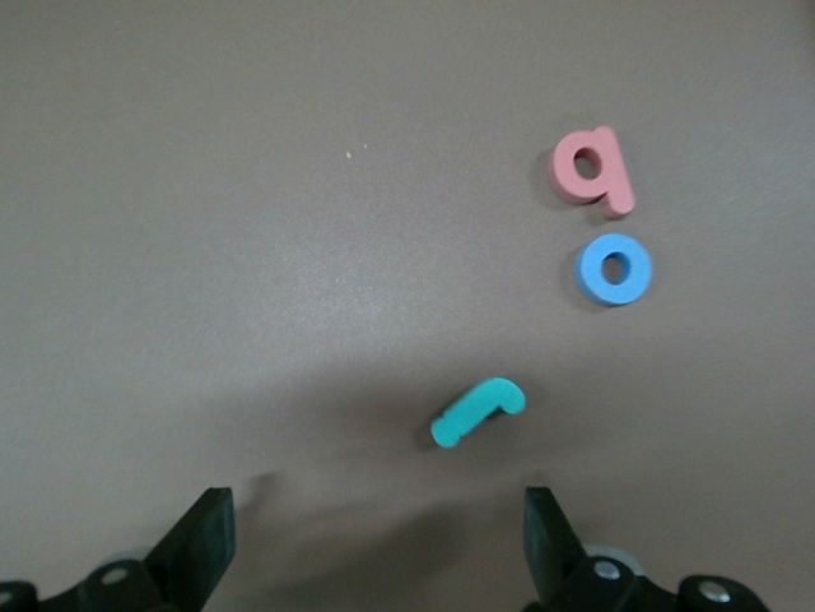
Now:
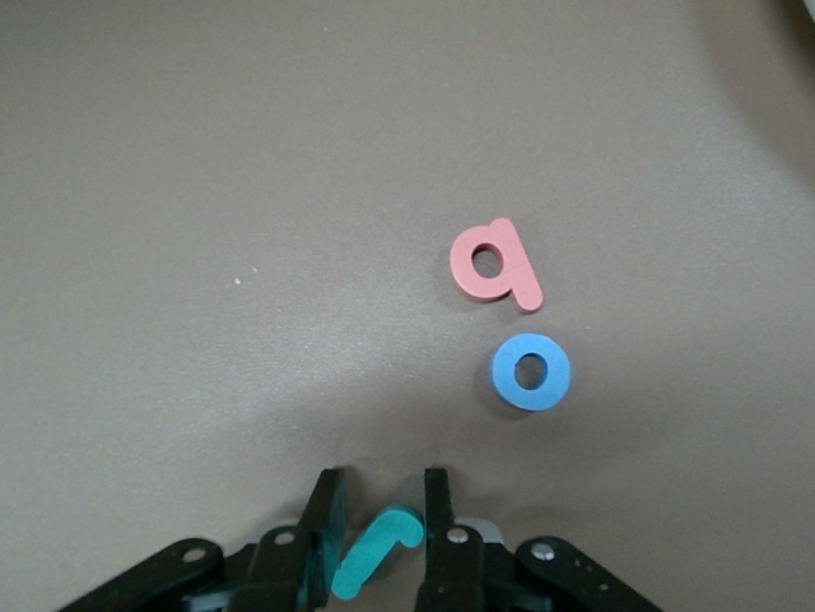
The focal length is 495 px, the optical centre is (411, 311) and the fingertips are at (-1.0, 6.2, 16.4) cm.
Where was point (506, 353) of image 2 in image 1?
[593, 251]
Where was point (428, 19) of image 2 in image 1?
out of view
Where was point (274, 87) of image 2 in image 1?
out of view
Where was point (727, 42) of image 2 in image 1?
out of view
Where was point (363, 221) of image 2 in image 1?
[471, 115]
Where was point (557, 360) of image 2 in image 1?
[640, 260]
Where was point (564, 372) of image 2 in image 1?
[646, 272]
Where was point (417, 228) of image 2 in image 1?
[521, 129]
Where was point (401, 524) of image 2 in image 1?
[502, 391]
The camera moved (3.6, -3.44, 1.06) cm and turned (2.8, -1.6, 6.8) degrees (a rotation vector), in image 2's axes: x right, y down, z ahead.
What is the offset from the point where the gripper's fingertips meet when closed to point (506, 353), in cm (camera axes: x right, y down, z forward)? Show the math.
In image 1: (593, 251)
Lens distortion: small
With the camera's turn undone = (593, 251) rotated by (-2.8, 1.6, -6.8) degrees = (601, 253)
Shift in y = 253 - 353 = -100 px
Pixels from centre = 253 - 311 = -58 px
Depth = (focal length * move down - pixels from centre * move ahead) / shift = (495 * (-3.44) - (-58) * 1.06) / (-100) = (-1702.8 - (-61.48)) / (-100) = -1641.32 / (-100) = 16.4 cm
Right of the camera = (x - centre x) * depth / focal length = (506 - 411) * 16.4 / 495 = 3.1 cm
Down from the camera = (y - centre y) * depth / focal length = (353 - 311) * 16.4 / 495 = 1.4 cm
From the fingertips = (right, down, depth) - fingertips = (3.1, 1.4, 16.4) - (-1.0, 6.2, 16.4) = (4.1, -4.8, 0.0) cm
Between the fingers? no
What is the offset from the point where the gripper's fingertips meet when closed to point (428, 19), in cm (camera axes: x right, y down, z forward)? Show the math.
In image 1: out of view, so can't triangulate
Depth ≈ 18.6 cm
Right of the camera = (x - centre x) * depth / focal length = (428 - 411) * 18.6 / 495 = 0.6 cm
Down from the camera = (y - centre y) * depth / focal length = (19 - 311) * 18.6 / 495 = -11.0 cm
From the fingertips = (right, down, depth) - fingertips = (0.6, -11.0, 18.6) - (-1.0, 6.2, 16.4) = (1.6, -17.2, 2.2) cm
Between the fingers? no
